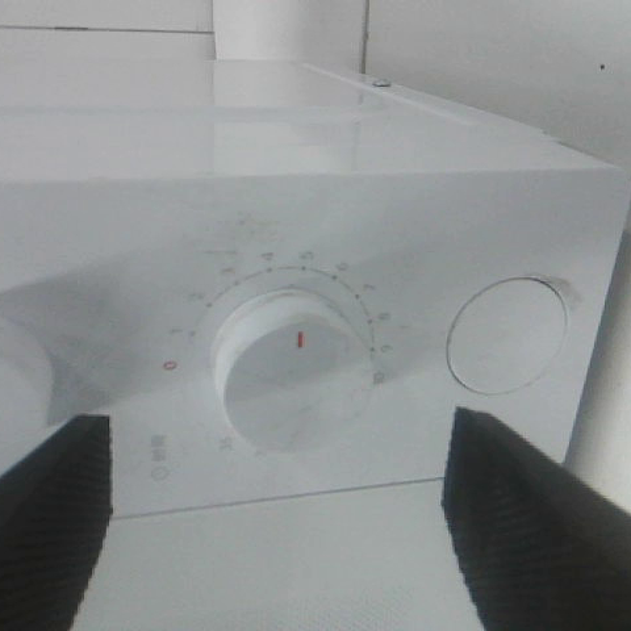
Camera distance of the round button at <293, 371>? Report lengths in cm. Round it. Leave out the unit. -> 15
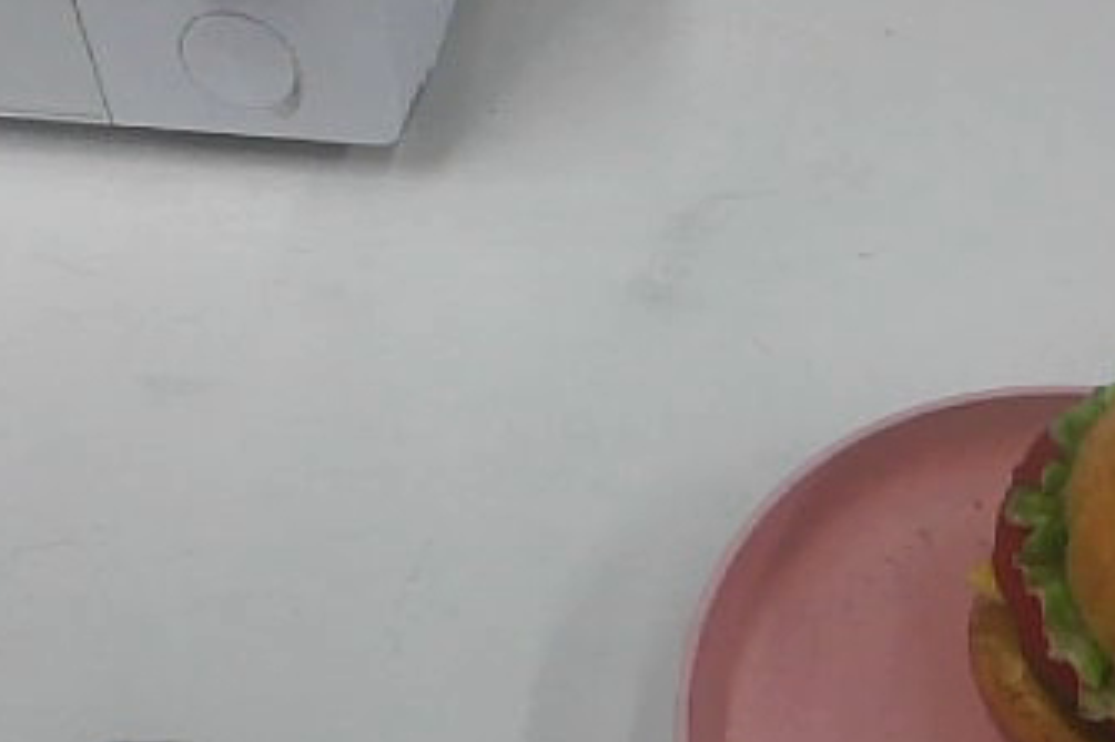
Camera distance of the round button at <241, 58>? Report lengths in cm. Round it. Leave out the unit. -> 50
